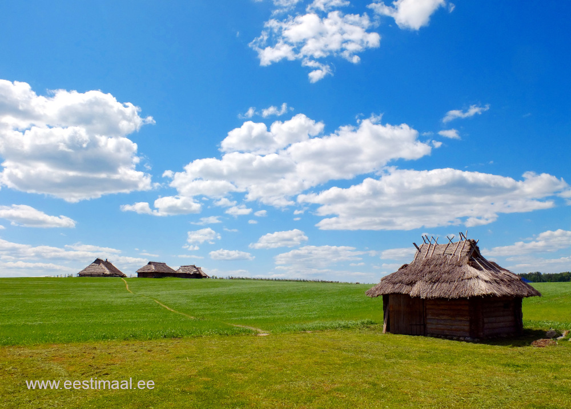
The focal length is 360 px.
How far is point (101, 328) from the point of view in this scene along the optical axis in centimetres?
2219

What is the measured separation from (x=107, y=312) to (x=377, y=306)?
2542cm

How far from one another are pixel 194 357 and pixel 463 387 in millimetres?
9986

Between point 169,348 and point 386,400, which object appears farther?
point 169,348

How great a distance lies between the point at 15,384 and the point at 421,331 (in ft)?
64.1

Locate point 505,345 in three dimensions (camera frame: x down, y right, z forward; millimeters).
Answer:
(7043, 10986, 17781)

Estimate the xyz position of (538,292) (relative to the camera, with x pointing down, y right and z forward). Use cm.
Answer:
(533, 1535, 2159)

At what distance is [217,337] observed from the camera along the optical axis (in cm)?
1939

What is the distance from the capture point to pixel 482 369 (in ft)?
42.7

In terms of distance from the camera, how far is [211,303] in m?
38.9

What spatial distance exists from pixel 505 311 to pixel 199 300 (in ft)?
102

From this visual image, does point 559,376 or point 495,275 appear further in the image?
point 495,275

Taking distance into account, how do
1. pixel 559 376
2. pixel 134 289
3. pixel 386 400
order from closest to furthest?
pixel 386 400 < pixel 559 376 < pixel 134 289

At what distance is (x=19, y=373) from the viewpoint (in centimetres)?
1174

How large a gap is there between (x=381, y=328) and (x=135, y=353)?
613 inches

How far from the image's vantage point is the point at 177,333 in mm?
20109

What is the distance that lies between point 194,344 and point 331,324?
33.1 ft

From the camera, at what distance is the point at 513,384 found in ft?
36.4

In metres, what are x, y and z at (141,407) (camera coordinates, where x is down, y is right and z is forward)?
(5.32, -3.77, 9.34)

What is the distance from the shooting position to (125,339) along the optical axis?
740 inches

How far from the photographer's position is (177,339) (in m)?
18.9

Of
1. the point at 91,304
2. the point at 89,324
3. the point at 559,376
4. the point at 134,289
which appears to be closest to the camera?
the point at 559,376
